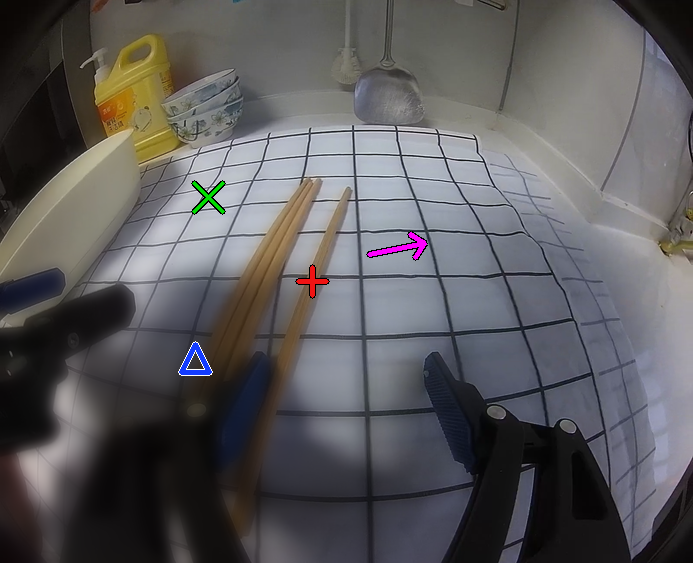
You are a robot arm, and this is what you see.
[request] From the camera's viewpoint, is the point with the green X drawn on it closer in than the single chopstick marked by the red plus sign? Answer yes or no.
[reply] No.
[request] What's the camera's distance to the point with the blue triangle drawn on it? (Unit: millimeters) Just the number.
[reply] 121
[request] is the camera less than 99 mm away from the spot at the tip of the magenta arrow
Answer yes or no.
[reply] No.
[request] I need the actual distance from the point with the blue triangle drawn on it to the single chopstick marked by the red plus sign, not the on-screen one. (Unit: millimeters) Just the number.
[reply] 78
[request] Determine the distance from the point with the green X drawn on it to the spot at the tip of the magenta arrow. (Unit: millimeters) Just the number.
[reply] 191
